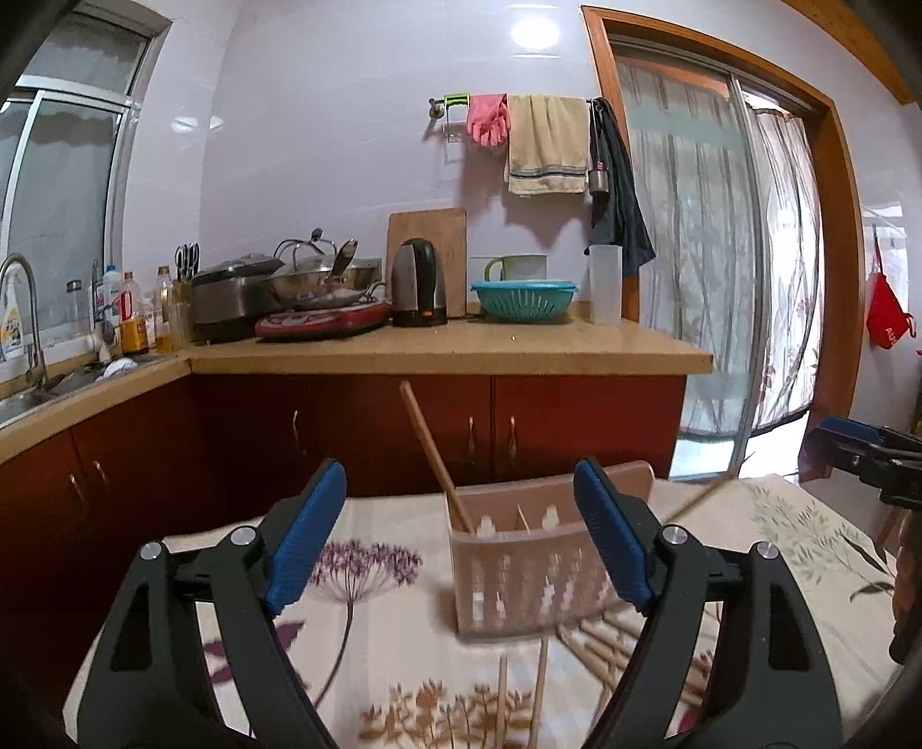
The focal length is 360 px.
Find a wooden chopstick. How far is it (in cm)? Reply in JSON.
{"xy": [424, 435], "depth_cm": 26.3}
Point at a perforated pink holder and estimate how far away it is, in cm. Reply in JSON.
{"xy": [520, 583], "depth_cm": 22.8}
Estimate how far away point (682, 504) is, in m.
0.415
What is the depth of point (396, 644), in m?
0.249
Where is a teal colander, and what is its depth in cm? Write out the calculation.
Pixel: (504, 300)
Edge pixels: (480, 301), (570, 301)
Size in the image = 570 − 480 = 90 px
Real size ≈ 22.9 cm
Distance from the camera = focal length × real size / size in the image = 360 × 22.9 / 90 = 91.6 cm
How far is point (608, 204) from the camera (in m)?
0.897
